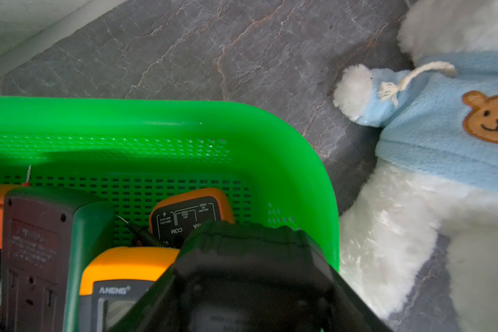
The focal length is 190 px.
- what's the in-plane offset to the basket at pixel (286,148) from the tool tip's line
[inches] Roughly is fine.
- right: 1 inch and up: 2 inches
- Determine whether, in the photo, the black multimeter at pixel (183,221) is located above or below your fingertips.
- above
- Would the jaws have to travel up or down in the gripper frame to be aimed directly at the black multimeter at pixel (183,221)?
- down
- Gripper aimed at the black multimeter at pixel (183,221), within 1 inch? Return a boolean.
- false
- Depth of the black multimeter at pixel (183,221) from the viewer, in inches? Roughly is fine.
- roughly 6 inches
